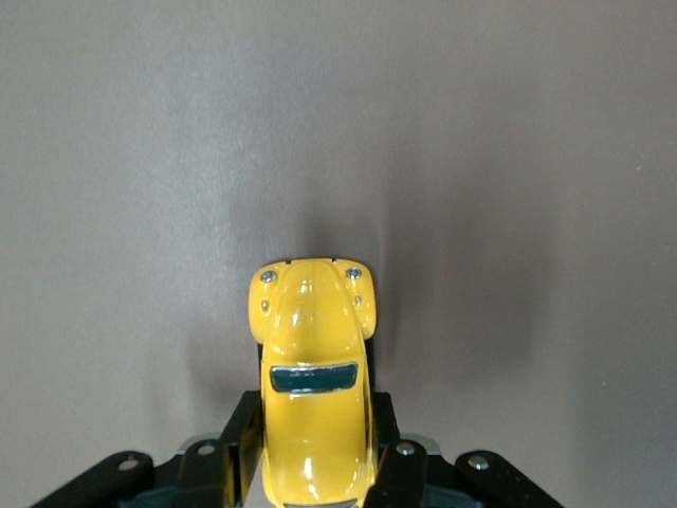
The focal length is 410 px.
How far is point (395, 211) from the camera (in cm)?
16.6
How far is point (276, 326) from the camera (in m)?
0.139
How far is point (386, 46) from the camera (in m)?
0.159
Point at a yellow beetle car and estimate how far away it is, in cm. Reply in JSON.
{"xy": [312, 375], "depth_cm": 13.5}
